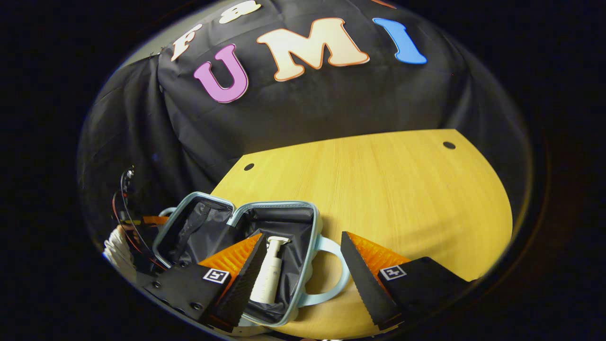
Tell me the distance between the camera and the yellow wood-grain table @ (403, 190).
34.1 cm
So how far away from us is the point at (377, 91) in this picture?
47.6 cm
In this image, is the point at (195, 130) over 50 cm away from the camera?
Yep
